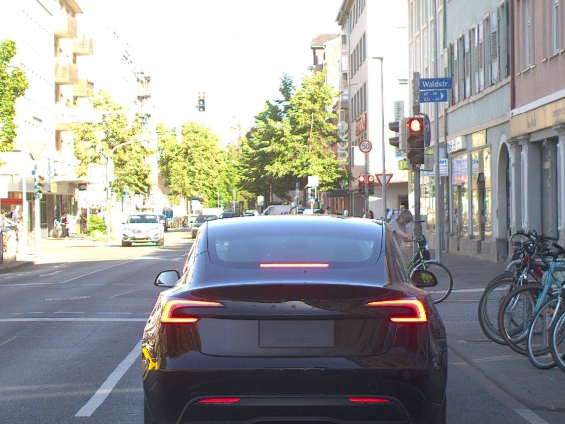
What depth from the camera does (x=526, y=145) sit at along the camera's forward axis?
43.4 metres

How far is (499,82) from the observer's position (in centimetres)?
4913

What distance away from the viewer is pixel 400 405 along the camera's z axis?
31.3ft

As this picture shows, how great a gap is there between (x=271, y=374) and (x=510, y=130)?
126 feet

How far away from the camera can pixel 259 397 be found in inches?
372

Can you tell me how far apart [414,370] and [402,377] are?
0.30 feet

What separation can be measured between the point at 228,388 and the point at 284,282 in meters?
0.68

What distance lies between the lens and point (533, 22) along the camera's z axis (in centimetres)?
4296

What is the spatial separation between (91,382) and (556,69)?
86.3 feet

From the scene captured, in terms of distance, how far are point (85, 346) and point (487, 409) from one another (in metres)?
6.90

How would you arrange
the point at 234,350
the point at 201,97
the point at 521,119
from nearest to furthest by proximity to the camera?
the point at 234,350
the point at 521,119
the point at 201,97

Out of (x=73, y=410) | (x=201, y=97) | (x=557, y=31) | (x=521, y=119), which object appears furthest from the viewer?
(x=201, y=97)

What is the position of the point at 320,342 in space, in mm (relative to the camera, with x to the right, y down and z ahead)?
(216, 732, 9482)

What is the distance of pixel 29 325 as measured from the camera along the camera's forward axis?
2206 centimetres

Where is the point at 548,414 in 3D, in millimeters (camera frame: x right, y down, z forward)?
(1953, 1477, 12307)

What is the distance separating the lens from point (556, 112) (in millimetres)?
39022

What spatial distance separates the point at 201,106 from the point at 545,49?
28794 millimetres

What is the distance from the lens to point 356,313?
950 centimetres

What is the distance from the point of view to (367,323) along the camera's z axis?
9.48 meters

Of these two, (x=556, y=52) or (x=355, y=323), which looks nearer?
(x=355, y=323)

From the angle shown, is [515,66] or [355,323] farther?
[515,66]

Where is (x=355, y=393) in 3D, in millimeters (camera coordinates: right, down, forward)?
(411, 1017, 9492)

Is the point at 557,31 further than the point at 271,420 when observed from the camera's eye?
Yes
